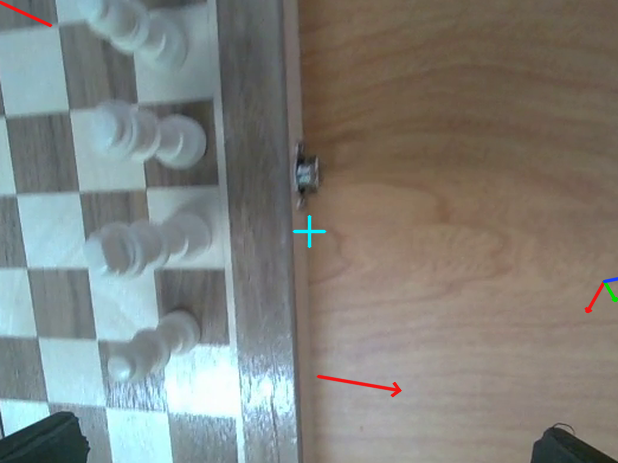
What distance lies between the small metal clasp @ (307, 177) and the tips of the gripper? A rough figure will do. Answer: 4in
